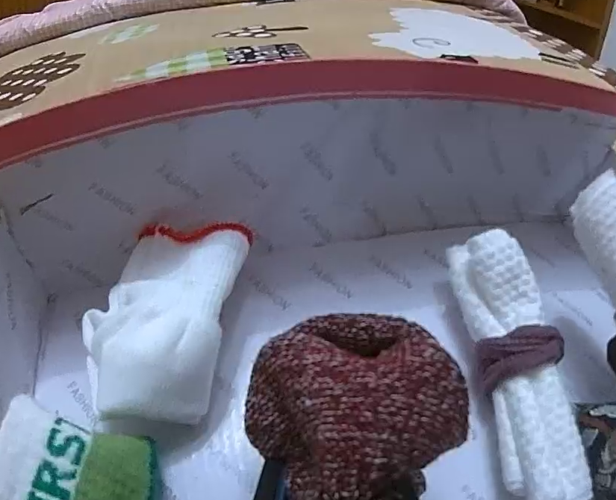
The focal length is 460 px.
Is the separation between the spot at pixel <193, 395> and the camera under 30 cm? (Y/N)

Y

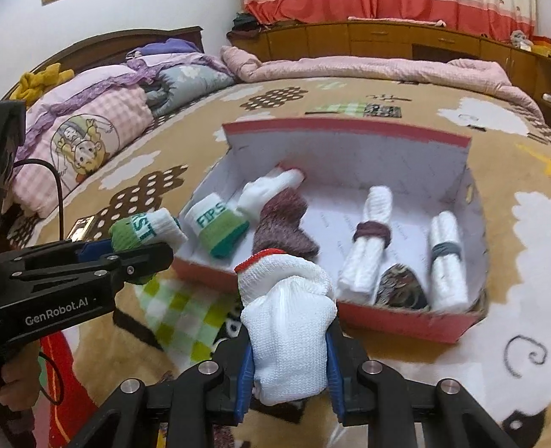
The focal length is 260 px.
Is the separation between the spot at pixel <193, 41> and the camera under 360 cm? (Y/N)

Y

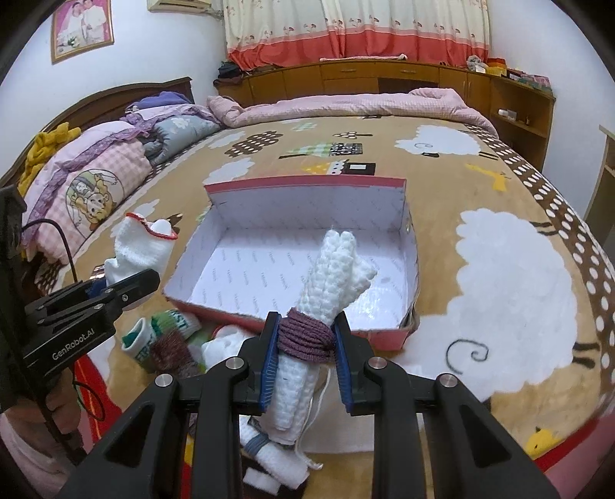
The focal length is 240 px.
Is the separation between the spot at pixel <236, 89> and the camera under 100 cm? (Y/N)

N

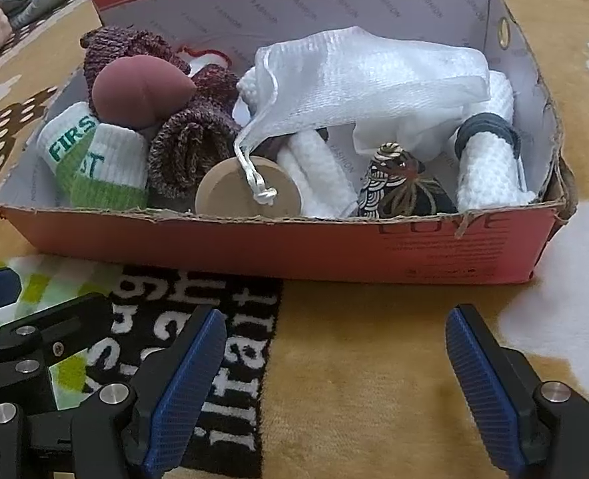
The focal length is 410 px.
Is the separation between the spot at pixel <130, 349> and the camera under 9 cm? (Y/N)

N

